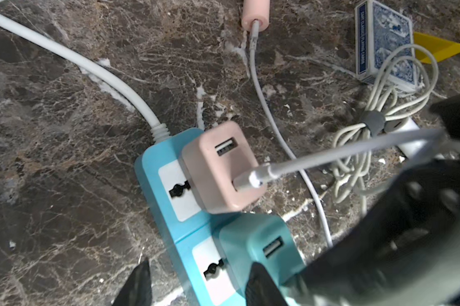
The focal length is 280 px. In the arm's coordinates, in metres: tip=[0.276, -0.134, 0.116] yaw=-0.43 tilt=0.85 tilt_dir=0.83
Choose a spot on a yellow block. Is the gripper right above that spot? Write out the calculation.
Yellow block: pixel (444, 48)
Going straight down, the gripper lands at: (144, 248)
Offset right in the image: about 0.319 m
Offset up in the image: about 0.186 m
Image right, in the arm's axes = (cos(yaw), sin(yaw)) = (cos(-0.43), sin(-0.43)) = (0.909, -0.417)
Image up, in the arm's axes = (-sin(yaw), cos(yaw)) = (0.417, 0.909)
Move = offset right * image right + offset up * image up = 0.319 * (0.909, -0.417) + 0.186 * (0.417, 0.909) = (0.368, 0.036) m
Target = tip + move = (0.276, -0.134) + (0.368, 0.036) = (0.644, -0.098) m
Length of the move = sqrt(0.368^2 + 0.036^2) = 0.370 m
Lined up (within 0.02 m)? 0.370 >= 0.02, so no
